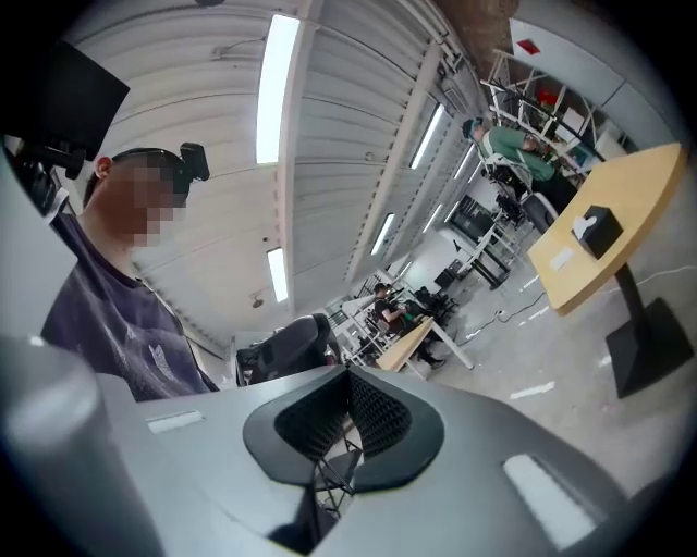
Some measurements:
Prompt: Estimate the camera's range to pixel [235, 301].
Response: 2.50 m

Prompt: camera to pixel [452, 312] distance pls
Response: 4.06 m

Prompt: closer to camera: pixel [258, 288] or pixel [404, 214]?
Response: Pixel [258, 288]

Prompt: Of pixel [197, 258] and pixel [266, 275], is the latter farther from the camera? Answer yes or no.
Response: Yes

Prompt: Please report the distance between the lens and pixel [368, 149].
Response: 2.04 m

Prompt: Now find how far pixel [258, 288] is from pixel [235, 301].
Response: 0.45 m

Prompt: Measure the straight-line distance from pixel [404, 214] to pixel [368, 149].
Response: 2.78 m

